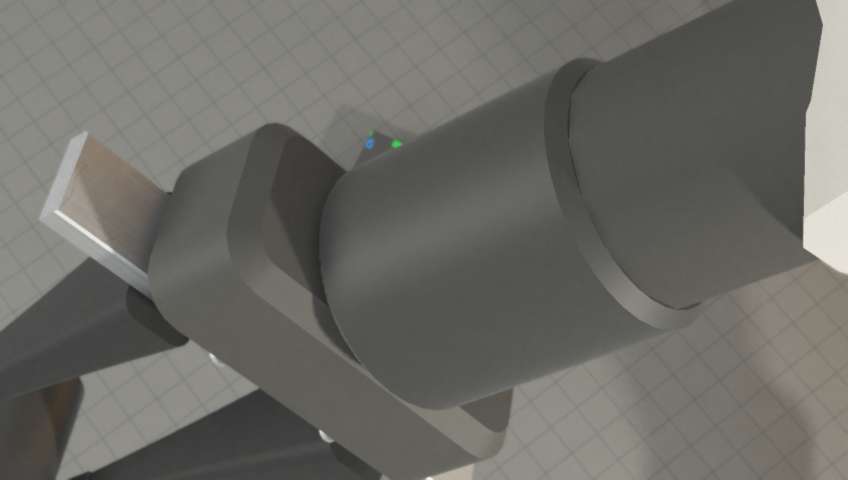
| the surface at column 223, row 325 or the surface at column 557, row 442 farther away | surface at column 557, row 442 |
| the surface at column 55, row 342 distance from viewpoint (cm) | 33.8 |
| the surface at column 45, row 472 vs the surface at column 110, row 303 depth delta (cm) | 8.7 |
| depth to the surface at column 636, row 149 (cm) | 26.0 |
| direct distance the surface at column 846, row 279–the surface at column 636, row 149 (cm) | 57.2 |
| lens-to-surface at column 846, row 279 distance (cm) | 79.9 |
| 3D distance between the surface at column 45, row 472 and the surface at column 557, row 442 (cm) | 40.6 |
